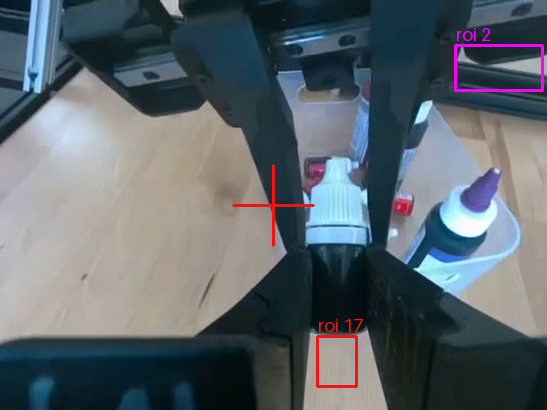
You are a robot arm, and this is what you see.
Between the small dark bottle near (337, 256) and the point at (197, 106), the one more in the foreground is the small dark bottle near (337, 256).
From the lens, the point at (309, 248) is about 10.1 cm away.
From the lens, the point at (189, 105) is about 18.0 cm away.
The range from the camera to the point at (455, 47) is 12.1 cm.
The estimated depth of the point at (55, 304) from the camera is 26.1 cm.
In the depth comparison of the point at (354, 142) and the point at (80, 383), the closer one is the point at (80, 383).
